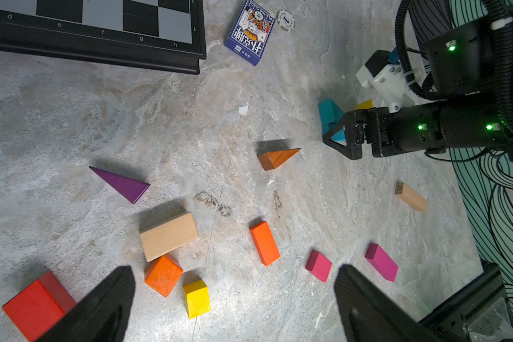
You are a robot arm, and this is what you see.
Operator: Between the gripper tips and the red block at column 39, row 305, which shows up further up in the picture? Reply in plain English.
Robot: The gripper tips are further up in the picture.
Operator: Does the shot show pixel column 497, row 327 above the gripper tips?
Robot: No.
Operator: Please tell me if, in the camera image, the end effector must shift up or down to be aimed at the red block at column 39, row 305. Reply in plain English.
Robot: To line up on the red block at column 39, row 305, the camera view shows the gripper should go down.
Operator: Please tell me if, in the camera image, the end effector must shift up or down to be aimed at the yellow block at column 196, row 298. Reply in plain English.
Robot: To line up on the yellow block at column 196, row 298, the camera view shows the gripper should go down.
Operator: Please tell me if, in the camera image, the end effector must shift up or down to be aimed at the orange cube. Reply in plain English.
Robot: To line up on the orange cube, the camera view shows the gripper should go down.
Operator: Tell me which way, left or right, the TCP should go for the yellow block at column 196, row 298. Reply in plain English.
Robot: Compared with the jaws, the yellow block at column 196, row 298 is off to the left.
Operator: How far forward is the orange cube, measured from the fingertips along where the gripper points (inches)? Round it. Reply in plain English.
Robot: The forward distance from the fingertips along the gripper's pointing direction to the orange cube is 3 inches.
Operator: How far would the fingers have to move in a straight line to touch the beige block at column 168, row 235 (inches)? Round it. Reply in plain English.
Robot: The gap from the gripper tips to the beige block at column 168, row 235 is around 6 inches.
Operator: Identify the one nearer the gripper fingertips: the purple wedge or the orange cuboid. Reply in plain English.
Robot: When the purple wedge and the orange cuboid are compared by distance to the fingertips, the closer is the purple wedge.
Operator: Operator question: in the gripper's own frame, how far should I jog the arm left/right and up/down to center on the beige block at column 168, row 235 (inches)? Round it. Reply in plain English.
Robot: To line the gripper up with the beige block at column 168, row 235 in its own frame, it should move 3 inches left and 4 inches down.
